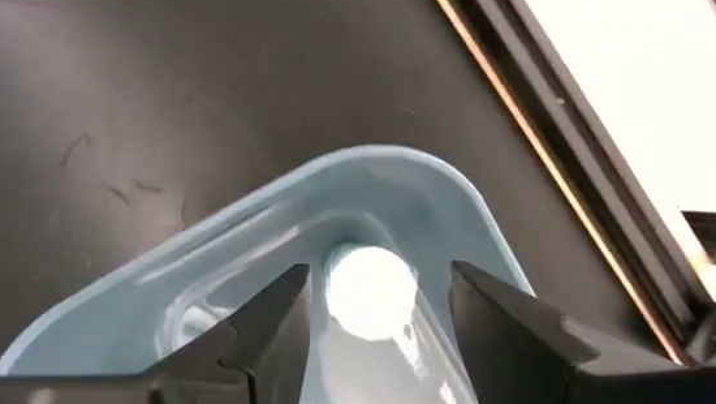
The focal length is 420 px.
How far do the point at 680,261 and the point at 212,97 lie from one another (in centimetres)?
23.5

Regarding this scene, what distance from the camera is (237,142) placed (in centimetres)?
18.9

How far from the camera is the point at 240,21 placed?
0.625 feet

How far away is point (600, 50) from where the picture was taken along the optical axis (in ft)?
0.781

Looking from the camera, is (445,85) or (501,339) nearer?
(501,339)

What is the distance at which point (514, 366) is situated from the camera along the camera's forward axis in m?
0.074

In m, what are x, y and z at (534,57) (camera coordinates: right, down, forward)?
(0.082, -0.067, 0.201)

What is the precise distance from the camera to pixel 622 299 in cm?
21.6

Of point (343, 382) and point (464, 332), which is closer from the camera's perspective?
point (464, 332)

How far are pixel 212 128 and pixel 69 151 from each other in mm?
61

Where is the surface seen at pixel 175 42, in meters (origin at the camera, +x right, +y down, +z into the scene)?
(-0.081, -0.070, 0.186)

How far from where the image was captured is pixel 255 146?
7.50 inches

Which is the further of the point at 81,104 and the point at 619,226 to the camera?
the point at 619,226

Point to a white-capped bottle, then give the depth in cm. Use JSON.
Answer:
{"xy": [369, 289], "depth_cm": 13.1}

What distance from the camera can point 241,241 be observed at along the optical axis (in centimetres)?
18.0

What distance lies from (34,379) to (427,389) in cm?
18.6

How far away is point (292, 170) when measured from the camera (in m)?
0.193

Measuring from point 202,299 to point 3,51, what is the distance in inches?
5.27
